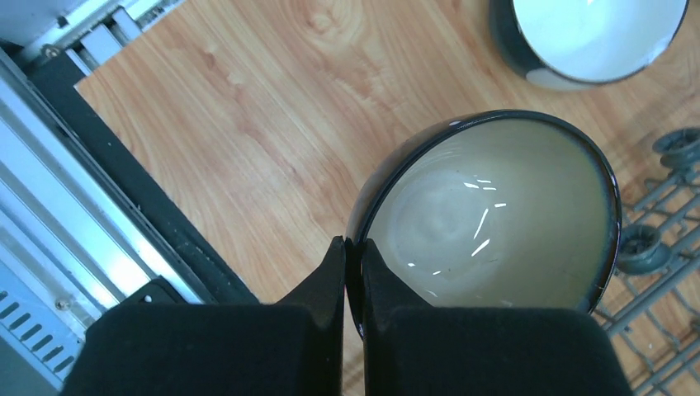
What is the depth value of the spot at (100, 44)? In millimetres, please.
260 millimetres.
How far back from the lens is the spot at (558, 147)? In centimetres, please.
14.6 centimetres.
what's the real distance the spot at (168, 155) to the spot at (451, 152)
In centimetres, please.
20.6 centimetres.
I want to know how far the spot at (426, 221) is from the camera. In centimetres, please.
17.0 centimetres.
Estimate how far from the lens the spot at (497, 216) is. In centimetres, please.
17.3 centimetres.
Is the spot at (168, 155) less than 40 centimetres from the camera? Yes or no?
Yes.
